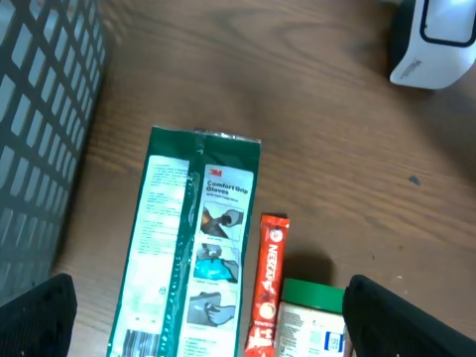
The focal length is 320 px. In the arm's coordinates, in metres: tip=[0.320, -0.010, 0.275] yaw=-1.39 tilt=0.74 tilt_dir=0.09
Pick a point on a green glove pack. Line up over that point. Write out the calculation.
Green glove pack: at (190, 249)
Where the gripper would land: (185, 277)
Gap right in the image: about 0.005 m
Gap up in the image: about 0.031 m
Image right, in the arm's axes = (cos(yaw), sin(yaw)) = (cos(-1.39), sin(-1.39)) = (0.180, -0.984)
Image up, in the arm's axes = (-sin(yaw), cos(yaw)) = (0.984, 0.180)
Move = gap right * image right + gap up * image up = 0.005 * (0.180, -0.984) + 0.031 * (0.984, 0.180) = (0.031, 0.001) m
Goal = tip + move = (0.320, -0.010) + (0.031, 0.001) = (0.351, -0.009) m
Distance to move = sqrt(0.031^2 + 0.001^2) = 0.031 m
Already lined up (within 0.02 m)? 0.031 >= 0.02, so no
